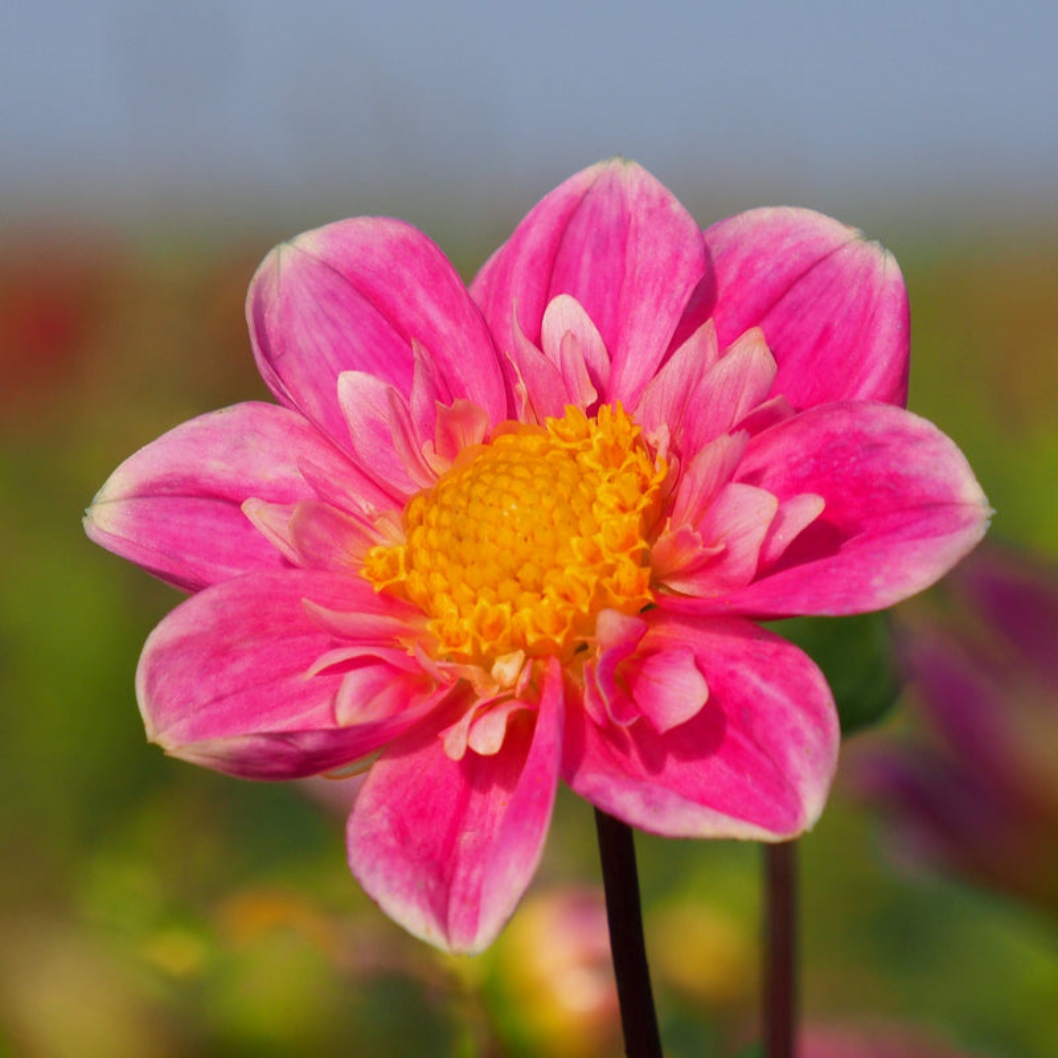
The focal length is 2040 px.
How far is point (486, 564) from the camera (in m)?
0.222
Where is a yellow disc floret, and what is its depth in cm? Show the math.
Position in the image: (530, 537)
Edge pixels: (422, 609), (655, 458)
Span in pixels = sqrt((655 - 422)^2 + (609 - 458)^2) = 278 px
True span: about 3.0 cm
Depth = focal length * true span / span in pixels = 2040 * 3.0 / 278 = 22.0 cm
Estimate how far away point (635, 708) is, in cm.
20.7
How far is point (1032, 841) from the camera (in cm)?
27.4
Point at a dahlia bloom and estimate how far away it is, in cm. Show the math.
Position in the image: (542, 530)
Edge pixels: (139, 696), (906, 372)
Span in pixels = sqrt((906 - 139)^2 + (696 - 372)^2) = 833 px
True span: about 9.0 cm
Depth = focal length * true span / span in pixels = 2040 * 9.0 / 833 = 22.0 cm
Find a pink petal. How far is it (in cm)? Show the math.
Position in the image: (263, 679)
Edge pixels: (136, 676), (430, 681)
Span in pixels = sqrt((430 - 136)^2 + (681 - 676)^2) = 294 px
True span: about 3.1 cm
Depth = focal length * true span / span in pixels = 2040 * 3.1 / 294 = 21.5 cm
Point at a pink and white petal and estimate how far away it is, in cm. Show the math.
Position in the image: (456, 827)
Edge pixels: (393, 917), (560, 676)
Span in pixels = sqrt((560 - 393)^2 + (917 - 676)^2) = 293 px
True span: about 2.9 cm
Depth = focal length * true span / span in pixels = 2040 * 2.9 / 293 = 20.2 cm
